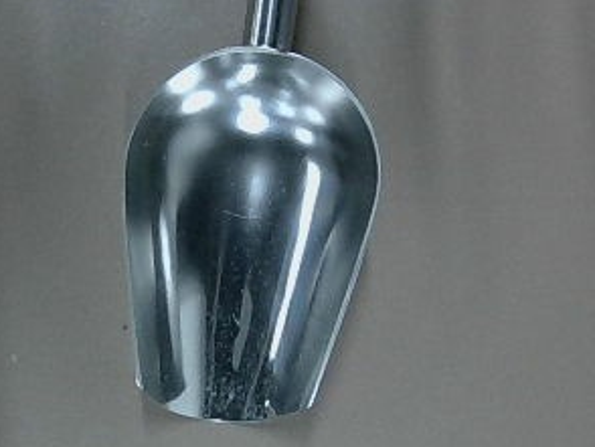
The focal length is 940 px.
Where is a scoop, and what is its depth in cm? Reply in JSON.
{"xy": [253, 170], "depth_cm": 35.1}
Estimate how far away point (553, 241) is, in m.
0.400
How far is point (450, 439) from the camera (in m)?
0.392
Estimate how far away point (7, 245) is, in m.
0.379
